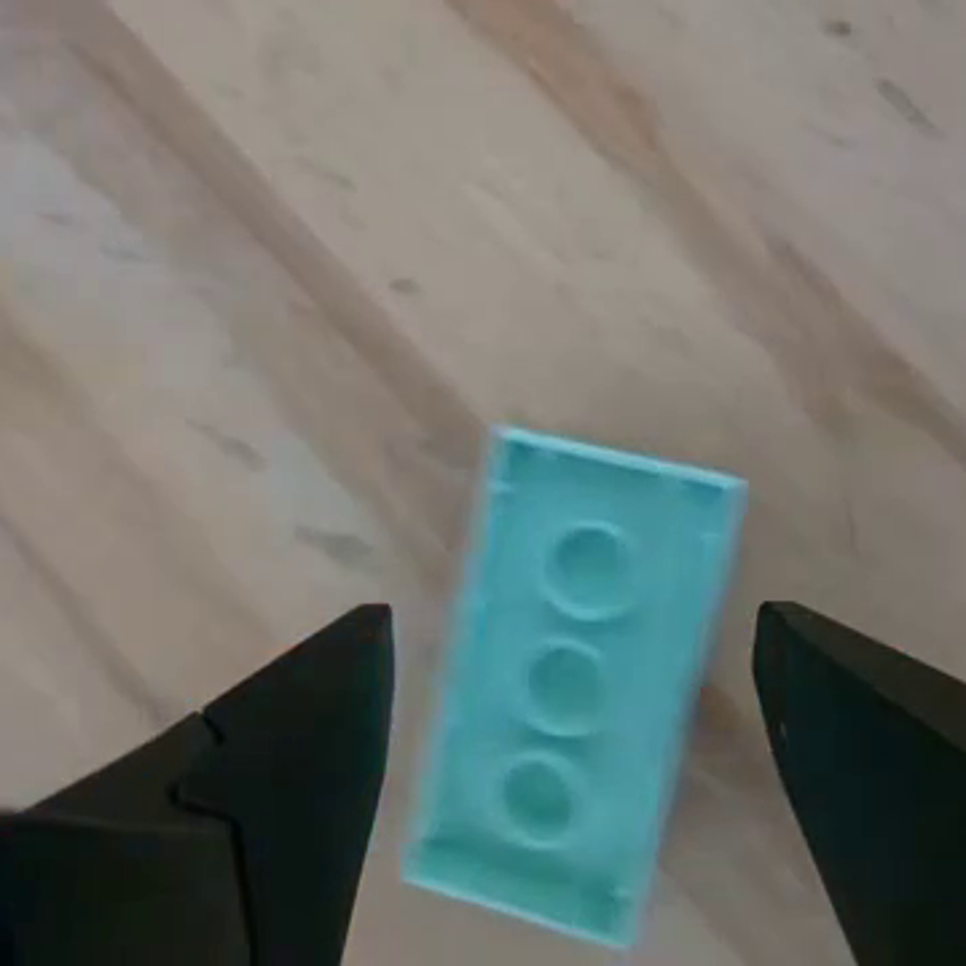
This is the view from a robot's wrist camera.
how do i move the hand so it points straight at the blue brick at pixel [572, 688], left/right and up/down
right 0.1 cm, down 1.3 cm
How much does the wrist need to advance for the fingertips to be even with the blue brick at pixel [572, 688]?
about 0.8 cm
